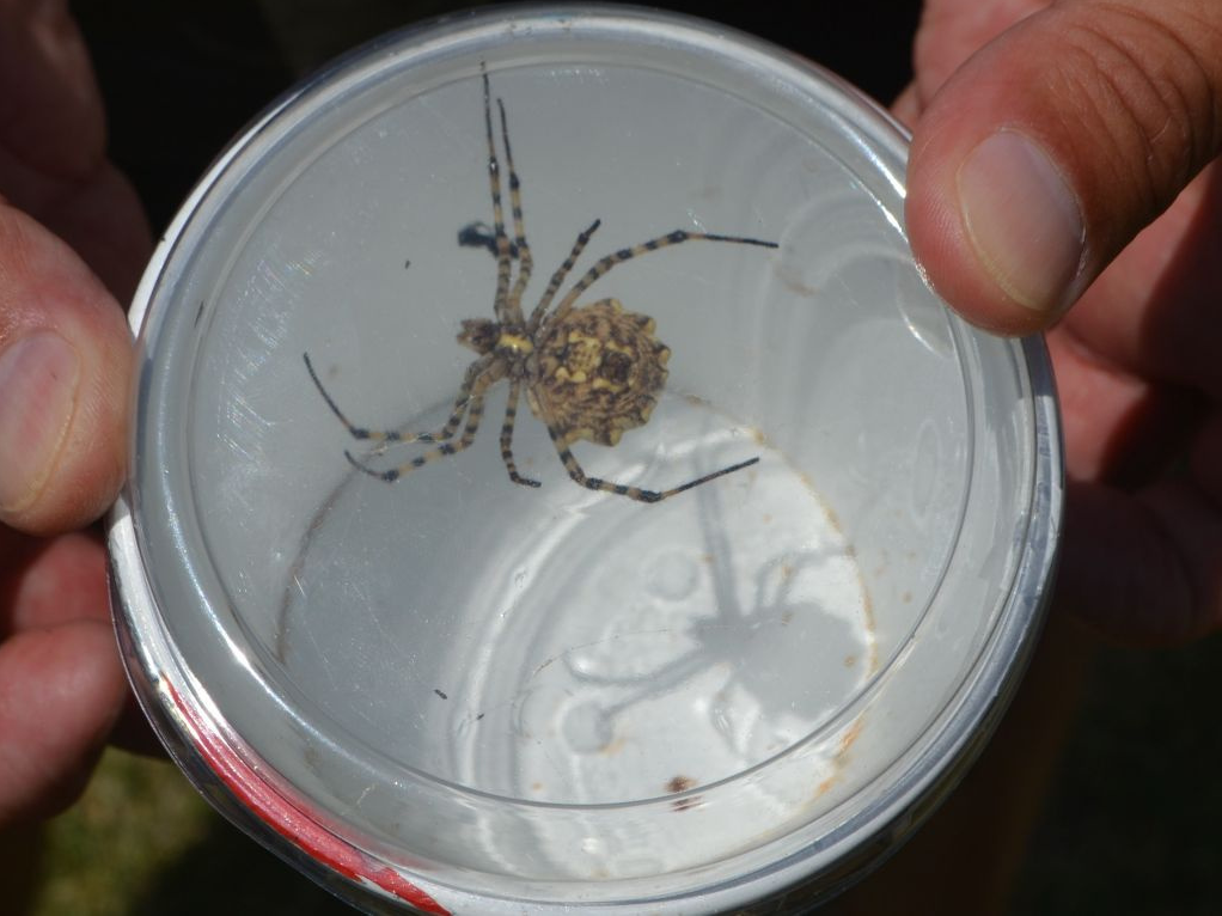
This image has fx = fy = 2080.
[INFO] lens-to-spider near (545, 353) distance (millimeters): 198
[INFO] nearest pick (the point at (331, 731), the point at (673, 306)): point at (331, 731)
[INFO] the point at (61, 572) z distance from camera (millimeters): 206
